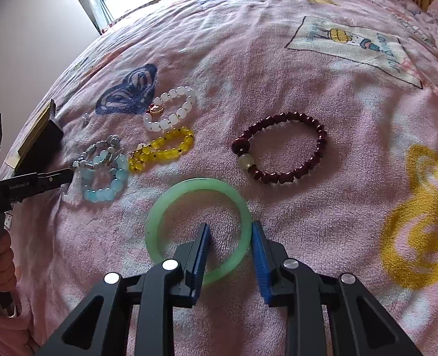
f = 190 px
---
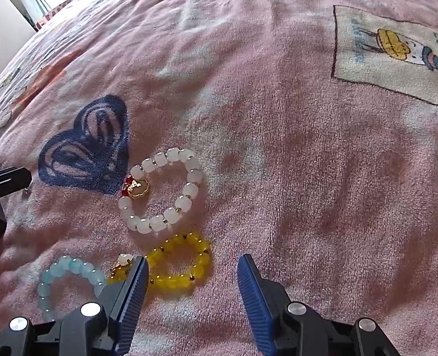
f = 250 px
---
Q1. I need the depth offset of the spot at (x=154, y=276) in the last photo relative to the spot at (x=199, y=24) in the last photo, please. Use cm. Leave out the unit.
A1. -12.8

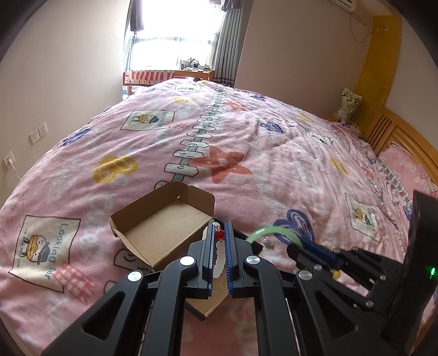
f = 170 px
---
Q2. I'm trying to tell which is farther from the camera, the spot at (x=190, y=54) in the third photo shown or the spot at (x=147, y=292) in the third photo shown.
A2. spot at (x=190, y=54) in the third photo shown

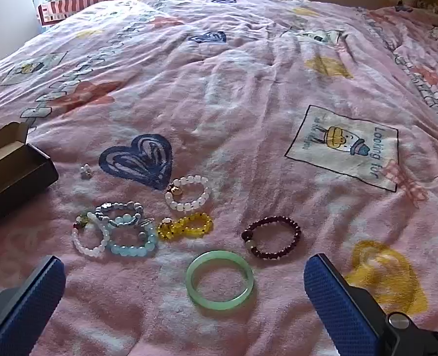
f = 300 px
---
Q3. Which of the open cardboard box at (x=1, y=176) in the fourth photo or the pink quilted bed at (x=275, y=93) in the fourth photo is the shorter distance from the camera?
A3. open cardboard box

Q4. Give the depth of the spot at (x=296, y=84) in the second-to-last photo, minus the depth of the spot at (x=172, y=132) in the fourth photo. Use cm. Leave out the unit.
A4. 100.1

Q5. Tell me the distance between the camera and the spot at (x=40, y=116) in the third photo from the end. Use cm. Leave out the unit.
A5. 26.6

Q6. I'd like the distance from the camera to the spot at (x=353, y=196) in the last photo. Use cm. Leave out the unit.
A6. 39.0

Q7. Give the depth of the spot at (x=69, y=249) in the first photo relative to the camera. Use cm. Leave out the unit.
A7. 14.2

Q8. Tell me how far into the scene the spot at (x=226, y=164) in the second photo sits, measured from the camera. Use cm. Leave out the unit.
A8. 16.2

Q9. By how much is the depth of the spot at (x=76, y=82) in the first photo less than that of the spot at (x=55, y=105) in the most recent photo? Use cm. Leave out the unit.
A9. 19.0

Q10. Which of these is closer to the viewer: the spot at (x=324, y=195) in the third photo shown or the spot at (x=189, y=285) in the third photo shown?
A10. spot at (x=189, y=285) in the third photo shown

